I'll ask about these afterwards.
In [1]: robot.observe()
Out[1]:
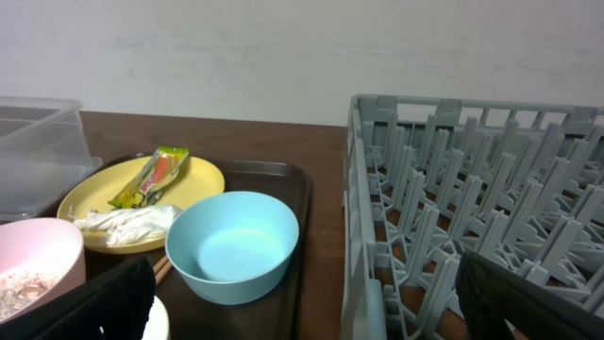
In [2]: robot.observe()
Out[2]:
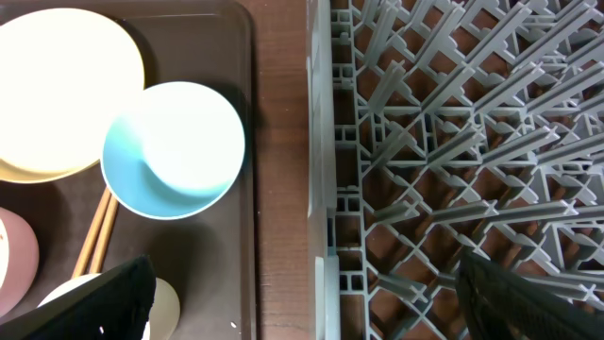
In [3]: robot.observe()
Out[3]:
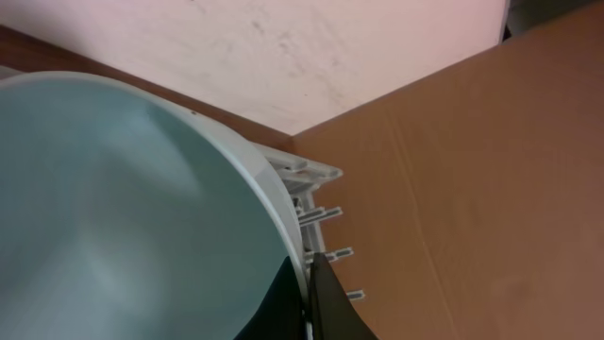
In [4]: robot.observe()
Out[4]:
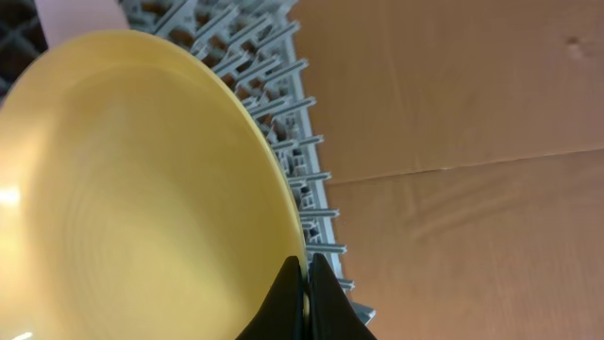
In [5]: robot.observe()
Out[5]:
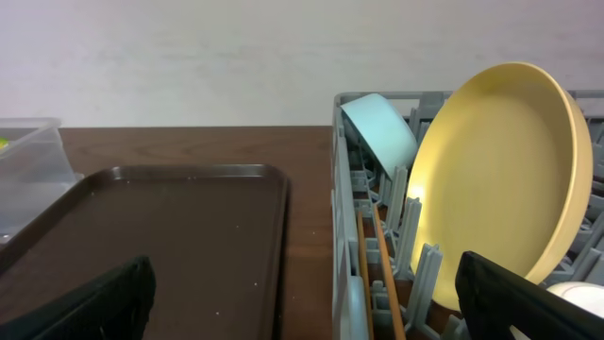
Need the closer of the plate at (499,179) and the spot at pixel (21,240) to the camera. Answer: The plate at (499,179)
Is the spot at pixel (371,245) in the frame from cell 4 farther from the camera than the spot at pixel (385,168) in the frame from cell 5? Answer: Yes
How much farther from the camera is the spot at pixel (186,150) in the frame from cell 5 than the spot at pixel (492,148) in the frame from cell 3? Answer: 11.5 centimeters
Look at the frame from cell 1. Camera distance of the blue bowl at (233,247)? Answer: ~31.9 centimeters
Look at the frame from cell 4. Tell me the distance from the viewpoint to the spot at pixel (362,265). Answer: ~52.9 centimeters
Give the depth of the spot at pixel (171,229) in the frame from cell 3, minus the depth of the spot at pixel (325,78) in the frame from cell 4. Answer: -39.2 centimeters
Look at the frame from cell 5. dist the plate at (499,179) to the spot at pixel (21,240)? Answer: ~48.3 centimeters
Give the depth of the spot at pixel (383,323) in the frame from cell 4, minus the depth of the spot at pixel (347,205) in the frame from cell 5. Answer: 29.1 centimeters
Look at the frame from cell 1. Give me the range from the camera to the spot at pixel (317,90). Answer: ~56.8 centimeters
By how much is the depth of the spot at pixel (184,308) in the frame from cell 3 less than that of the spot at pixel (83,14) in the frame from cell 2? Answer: 18.4 centimeters
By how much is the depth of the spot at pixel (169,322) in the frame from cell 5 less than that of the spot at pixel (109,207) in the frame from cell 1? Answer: 11.4 centimeters
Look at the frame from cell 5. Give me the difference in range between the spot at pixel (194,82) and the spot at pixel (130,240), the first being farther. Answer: ~23.0 centimeters
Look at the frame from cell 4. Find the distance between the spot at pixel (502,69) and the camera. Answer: ~35.8 centimeters
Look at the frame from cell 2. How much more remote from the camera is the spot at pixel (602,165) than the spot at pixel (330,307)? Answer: ~11.0 centimeters
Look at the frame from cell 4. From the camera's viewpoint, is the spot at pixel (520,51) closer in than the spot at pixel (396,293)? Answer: Yes
